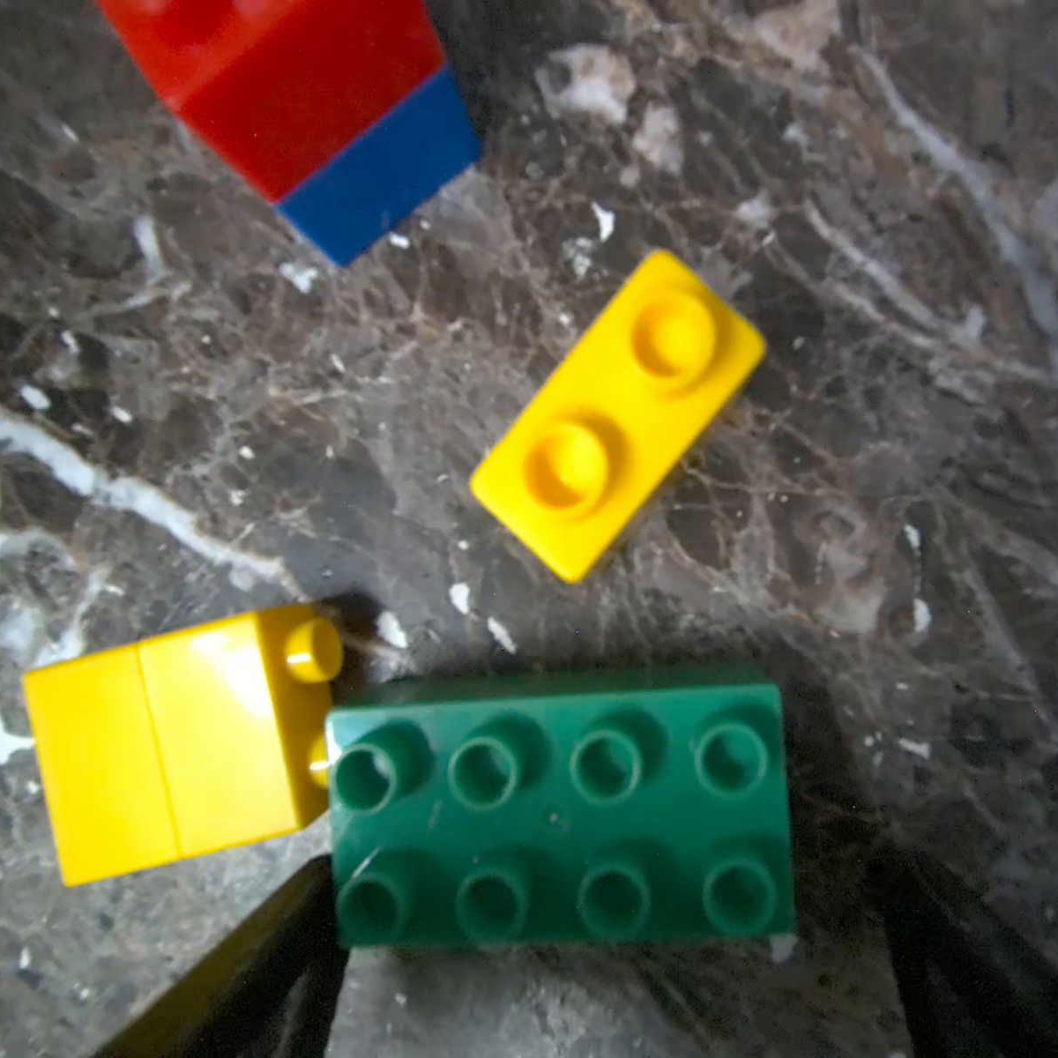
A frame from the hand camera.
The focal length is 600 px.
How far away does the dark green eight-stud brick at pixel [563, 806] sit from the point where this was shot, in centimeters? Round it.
About 8 cm
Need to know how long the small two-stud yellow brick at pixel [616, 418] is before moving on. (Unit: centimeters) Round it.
About 3 cm
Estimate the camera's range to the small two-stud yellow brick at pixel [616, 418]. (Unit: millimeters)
About 63 mm
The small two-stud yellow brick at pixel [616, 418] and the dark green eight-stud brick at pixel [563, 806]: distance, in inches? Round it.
About 2 in
